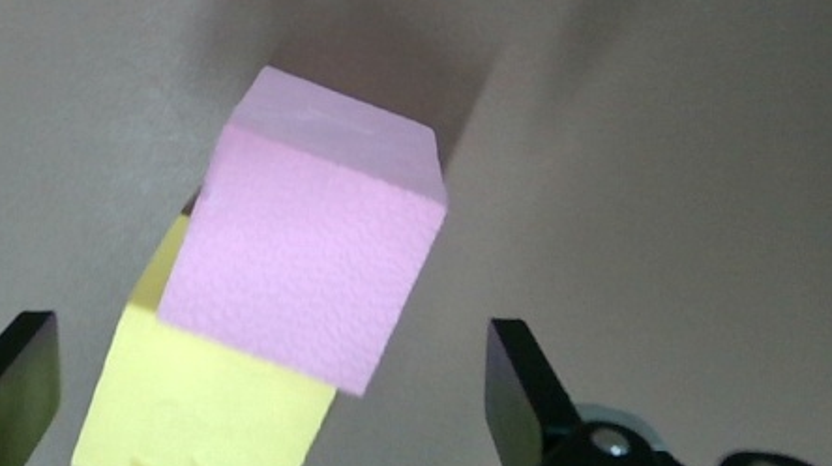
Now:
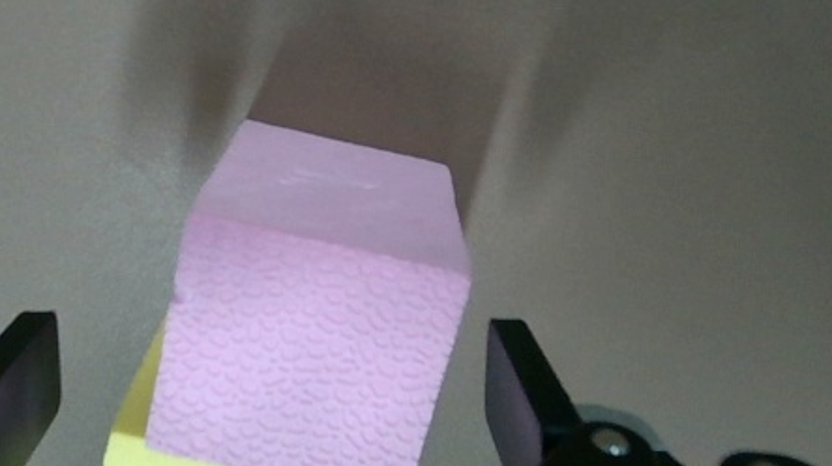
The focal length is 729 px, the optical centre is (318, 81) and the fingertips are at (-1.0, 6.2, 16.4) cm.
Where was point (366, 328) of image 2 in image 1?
[355, 239]
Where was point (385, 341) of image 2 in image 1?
[369, 252]
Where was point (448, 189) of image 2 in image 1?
[432, 145]
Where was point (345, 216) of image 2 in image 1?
[349, 148]
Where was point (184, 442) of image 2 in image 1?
[189, 318]
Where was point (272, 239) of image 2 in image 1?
[291, 155]
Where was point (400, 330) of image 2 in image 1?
[382, 244]
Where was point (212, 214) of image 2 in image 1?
[244, 128]
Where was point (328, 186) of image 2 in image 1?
[336, 126]
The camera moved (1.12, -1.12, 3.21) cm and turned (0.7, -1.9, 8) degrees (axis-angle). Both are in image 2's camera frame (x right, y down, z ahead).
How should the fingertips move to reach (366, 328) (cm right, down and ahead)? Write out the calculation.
Same point in image 1: (355, 239)
Lens distortion: small
Without the rotation = (355, 239) rotated by (-0.7, 1.9, -8) degrees = (402, 240)
Parallax in y = 240 − 328 = -88 px
Pixels from centre = 240 − 81 = 159 px
Depth = (focal length × move down − pixels from centre × move ahead) ÷ parallax = (729 × (-1.12) − 159 × 3.21) ÷ (-88) = (-816.48 − 510.39) ÷ (-88) = -1326.87 ÷ (-88) = 15.1 cm
Right of the camera = (x − centre x) × depth ÷ focal length = (366 − 318) × 15.1 ÷ 729 = 1.0 cm
Down from the camera = (y − centre y) × depth ÷ focal length = (328 − 81) × 15.1 ÷ 729 = 5.1 cm
Offset = (right, down, depth) − fingertips = (1.0, 5.1, 15.1) − (-1.0, 6.2, 16.4) = (2.0, -1.1, -1.3) cm
Would closing now pinch that exact spot? maybe
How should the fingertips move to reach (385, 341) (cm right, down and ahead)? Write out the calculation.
Same point in image 1: (369, 252)
Lens distortion: small
Without the rotation = (369, 252) rotated by (-0.7, 1.9, -8) degrees = (418, 251)
Parallax in y = 251 − 341 = -90 px
Pixels from centre = 251 − 81 = 170 px
Depth = (focal length × move down − pixels from centre × move ahead) ÷ parallax = (729 × (-1.12) − 170 × 3.21) ÷ (-90) = (-816.48 − 545.7) ÷ (-90) = -1362.18 ÷ (-90) = 15.1 cm
Right of the camera = (x − centre x) × depth ÷ focal length = (385 − 318) × 15.1 ÷ 729 = 1.4 cm
Down from the camera = (y − centre y) × depth ÷ focal length = (341 − 81) × 15.1 ÷ 729 = 5.4 cm
Offset = (right, down, depth) − fingertips = (1.4, 5.4, 15.1) − (-1.0, 6.2, 16.4) = (2.4, -0.8, -1.3) cm
Would closing now pinch that exact spot? maybe
